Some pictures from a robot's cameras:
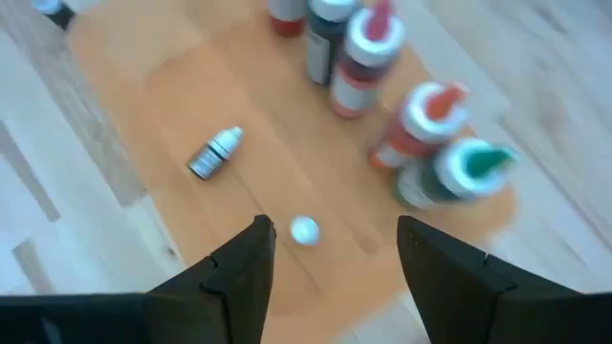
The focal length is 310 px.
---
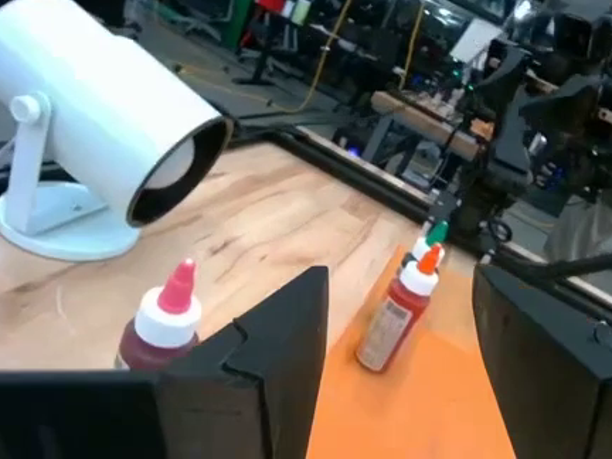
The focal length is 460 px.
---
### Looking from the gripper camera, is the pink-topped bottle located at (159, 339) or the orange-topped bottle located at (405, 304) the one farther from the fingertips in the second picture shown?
The orange-topped bottle.

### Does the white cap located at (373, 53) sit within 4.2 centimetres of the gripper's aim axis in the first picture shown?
Nope.

